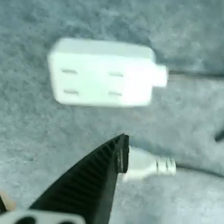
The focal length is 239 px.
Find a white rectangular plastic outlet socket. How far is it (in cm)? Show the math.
Location: (102, 72)
Endpoints: (49, 70), (168, 76)
Size in pixels = √((168 − 49)² + (76 − 70)²) = 119 px
Real size ≈ 6.0 cm
Distance from the camera = focal length × real size ÷ size in pixels = 239 × 6.0 ÷ 119 = 12.1 cm
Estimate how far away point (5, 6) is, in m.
0.111
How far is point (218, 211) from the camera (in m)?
0.221
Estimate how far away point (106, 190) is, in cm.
9.3
